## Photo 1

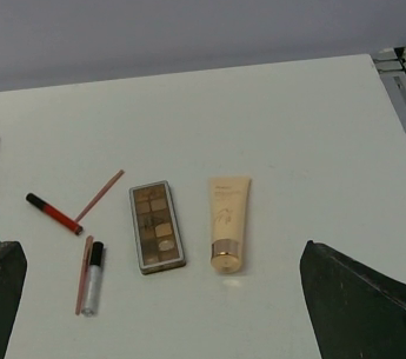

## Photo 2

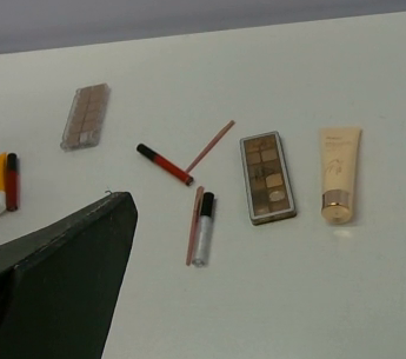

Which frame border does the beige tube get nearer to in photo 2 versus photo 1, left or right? right
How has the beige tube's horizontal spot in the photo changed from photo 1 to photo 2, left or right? right
